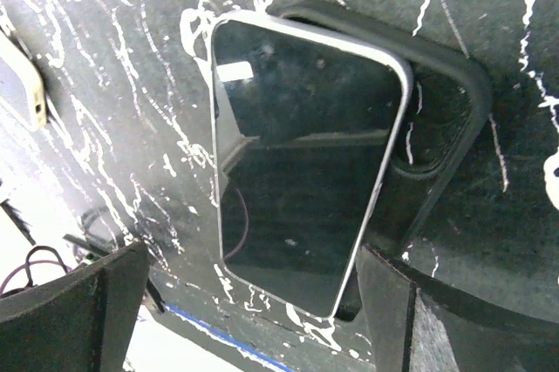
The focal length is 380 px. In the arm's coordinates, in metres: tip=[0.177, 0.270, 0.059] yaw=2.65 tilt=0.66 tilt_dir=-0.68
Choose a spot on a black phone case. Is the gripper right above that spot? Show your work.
Black phone case: pixel (415, 181)
Going straight down, the gripper lands at: (289, 213)
Offset right in the image ~ 0.043 m
Offset up in the image ~ 0.031 m
Image right, in the arm's axes = (cos(yaw), sin(yaw)) = (cos(2.65), sin(2.65)) = (-0.882, 0.472)
Image up, in the arm's axes = (-sin(yaw), cos(yaw)) = (-0.472, -0.882)
Move = offset right * image right + offset up * image up = 0.043 * (-0.882, 0.472) + 0.031 * (-0.472, -0.882) = (-0.053, -0.007) m
Target = tip + move = (0.177, 0.270) + (-0.053, -0.007) = (0.124, 0.263) m
Length of the move = sqrt((-0.053)**2 + (-0.007)**2) = 0.053 m
Lined up (within 0.02 m)? 0.053 >= 0.02, so no
